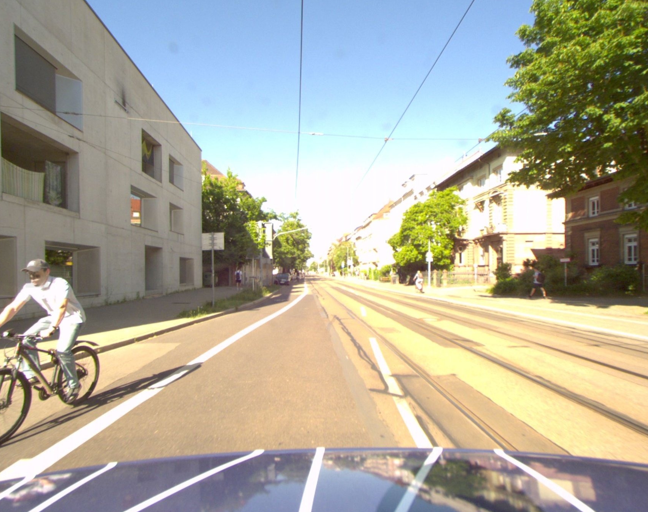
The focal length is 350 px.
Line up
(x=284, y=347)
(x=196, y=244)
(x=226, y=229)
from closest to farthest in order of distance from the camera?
(x=284, y=347), (x=196, y=244), (x=226, y=229)

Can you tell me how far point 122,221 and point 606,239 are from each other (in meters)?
28.7

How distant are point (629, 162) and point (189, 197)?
26.0m

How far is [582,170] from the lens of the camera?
1426 cm

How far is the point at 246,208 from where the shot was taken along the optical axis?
3581 centimetres

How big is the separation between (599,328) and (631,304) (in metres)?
8.51

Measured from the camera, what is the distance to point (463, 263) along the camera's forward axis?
39.0 m

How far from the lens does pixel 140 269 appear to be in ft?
62.3

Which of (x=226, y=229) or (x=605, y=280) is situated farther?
(x=226, y=229)

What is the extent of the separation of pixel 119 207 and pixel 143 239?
2810 mm

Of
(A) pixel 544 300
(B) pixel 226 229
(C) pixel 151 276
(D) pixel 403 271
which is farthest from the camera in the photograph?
(D) pixel 403 271

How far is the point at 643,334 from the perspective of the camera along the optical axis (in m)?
8.97

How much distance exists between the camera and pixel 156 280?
21954 millimetres

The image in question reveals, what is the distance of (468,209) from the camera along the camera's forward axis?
3905cm

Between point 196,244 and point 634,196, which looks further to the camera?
point 196,244

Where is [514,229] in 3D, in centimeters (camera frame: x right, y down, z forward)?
(1723, -233, 3188)

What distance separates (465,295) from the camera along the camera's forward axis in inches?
908

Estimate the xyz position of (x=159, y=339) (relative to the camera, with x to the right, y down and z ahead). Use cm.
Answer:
(-467, 236, 962)

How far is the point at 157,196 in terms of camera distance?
2161cm

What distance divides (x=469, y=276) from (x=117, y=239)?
1340 inches

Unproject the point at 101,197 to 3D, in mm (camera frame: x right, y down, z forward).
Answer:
(-10035, -2609, 15698)

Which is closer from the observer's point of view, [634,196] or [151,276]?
[634,196]

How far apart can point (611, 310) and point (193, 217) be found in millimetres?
26886
